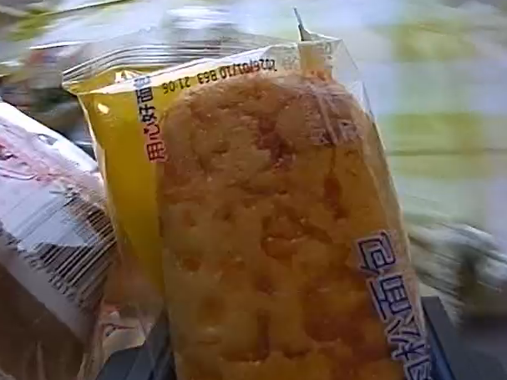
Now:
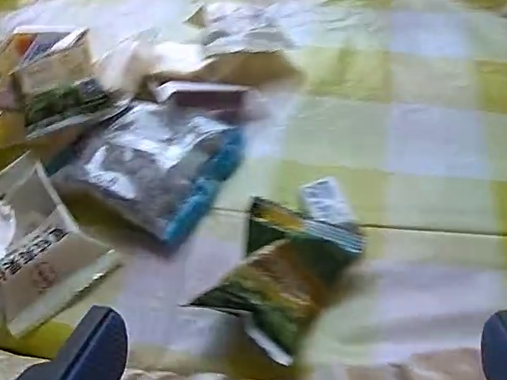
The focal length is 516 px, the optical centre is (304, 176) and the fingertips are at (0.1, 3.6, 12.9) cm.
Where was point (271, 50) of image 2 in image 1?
[227, 39]
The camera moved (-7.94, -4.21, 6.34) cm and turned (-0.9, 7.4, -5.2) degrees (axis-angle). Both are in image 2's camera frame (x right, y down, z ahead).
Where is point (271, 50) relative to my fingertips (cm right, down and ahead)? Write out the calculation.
Same point in image 1: (227, 39)
Lens distortion: small
With the camera's turn undone = (227, 39) rotated by (0.9, -7.4, 5.2) degrees = (170, 17)
Shift in x = 170 − 271 = -101 px
Pixels from centre = 170 − 304 = -134 px
Depth = (focal length × move right − pixels from centre × move ahead) ÷ shift = (516 × (-7.94) − (-134) × 6.34) ÷ (-101) = (-4097.04 − (-849.56)) ÷ (-101) = -3247.48 ÷ (-101) = 32.2 cm
Right of the camera = (x − centre x) × depth ÷ focal length = (271 − 304) × 32.2 ÷ 516 = -2.1 cm
Down from the camera = (y − centre y) × depth ÷ focal length = (50 − 176) × 32.2 ÷ 516 = -7.9 cm
From the fingertips = (right, down, depth) − fingertips = (-2.1, -7.9, 32.2) − (0.1, 3.6, 12.9) = (-2.2, -11.5, 19.3) cm
If I closed now, would that point be between the fingertips? no
